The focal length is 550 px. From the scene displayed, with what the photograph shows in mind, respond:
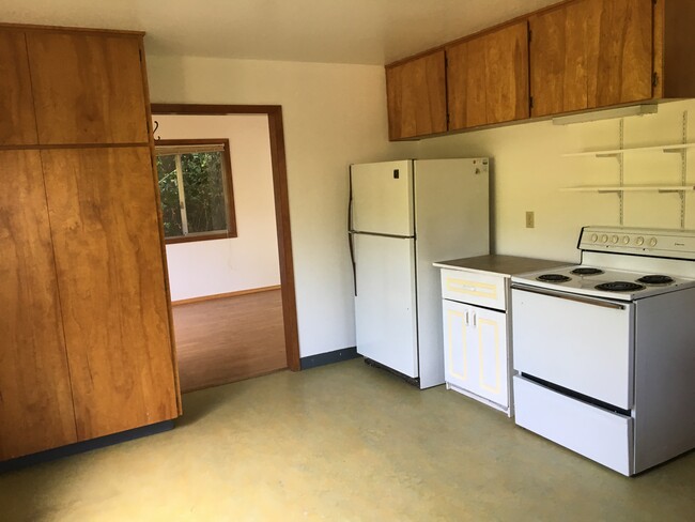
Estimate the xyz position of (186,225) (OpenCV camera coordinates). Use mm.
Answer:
(-2079, -463, 7062)

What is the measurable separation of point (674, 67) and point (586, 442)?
183 cm

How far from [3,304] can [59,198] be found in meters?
0.62

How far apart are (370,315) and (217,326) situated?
229 cm

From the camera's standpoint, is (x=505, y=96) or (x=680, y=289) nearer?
(x=680, y=289)

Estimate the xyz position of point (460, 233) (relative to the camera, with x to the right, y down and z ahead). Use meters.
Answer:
(0.78, -0.19, 3.78)

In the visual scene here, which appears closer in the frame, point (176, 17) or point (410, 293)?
point (176, 17)

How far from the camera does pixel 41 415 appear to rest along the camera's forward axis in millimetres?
2990

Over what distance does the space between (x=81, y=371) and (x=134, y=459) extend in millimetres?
570

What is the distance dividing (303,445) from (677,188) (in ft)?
7.80

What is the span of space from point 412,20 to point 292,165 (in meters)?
1.43

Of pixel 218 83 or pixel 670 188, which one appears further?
pixel 218 83

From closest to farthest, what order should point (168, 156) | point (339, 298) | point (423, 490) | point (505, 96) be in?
point (423, 490) < point (505, 96) < point (339, 298) < point (168, 156)

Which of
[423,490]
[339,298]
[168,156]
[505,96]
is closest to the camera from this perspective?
[423,490]

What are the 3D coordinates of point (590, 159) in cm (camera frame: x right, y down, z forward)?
(144, -60, 322)

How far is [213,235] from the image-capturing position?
7.17m

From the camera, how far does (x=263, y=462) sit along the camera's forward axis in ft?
9.57

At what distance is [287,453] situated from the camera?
3004 mm

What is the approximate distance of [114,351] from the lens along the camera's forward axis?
10.3ft

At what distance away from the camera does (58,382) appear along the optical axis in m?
3.01

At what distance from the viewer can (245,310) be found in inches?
254

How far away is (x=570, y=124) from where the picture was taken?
130 inches

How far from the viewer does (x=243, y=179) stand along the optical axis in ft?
23.8
